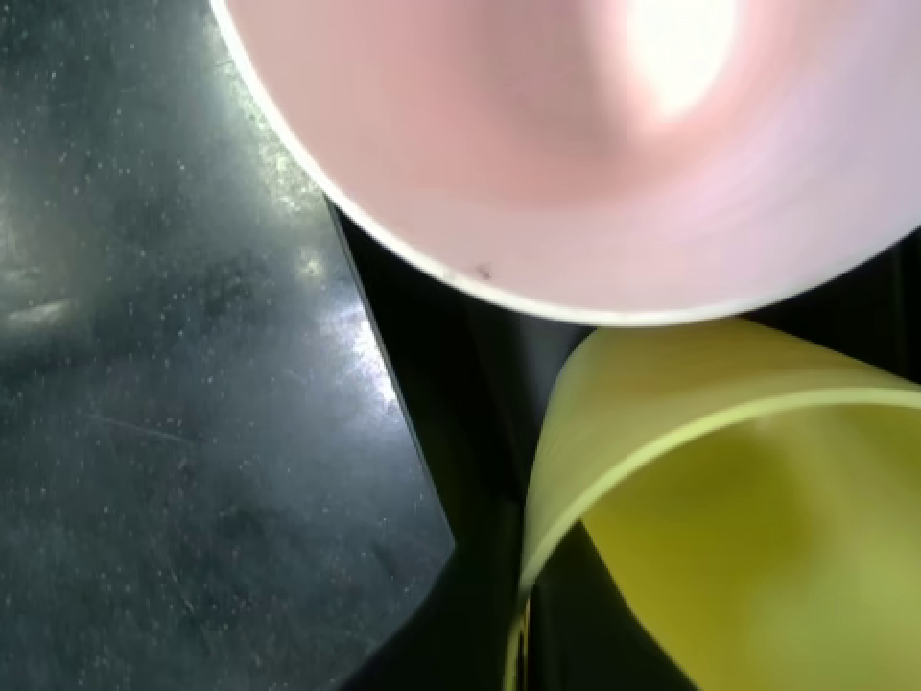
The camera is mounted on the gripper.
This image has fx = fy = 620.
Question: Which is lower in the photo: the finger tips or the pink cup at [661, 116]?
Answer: the finger tips

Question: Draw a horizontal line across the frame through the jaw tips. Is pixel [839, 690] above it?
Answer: no

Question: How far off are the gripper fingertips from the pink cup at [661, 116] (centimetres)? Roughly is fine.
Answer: 10

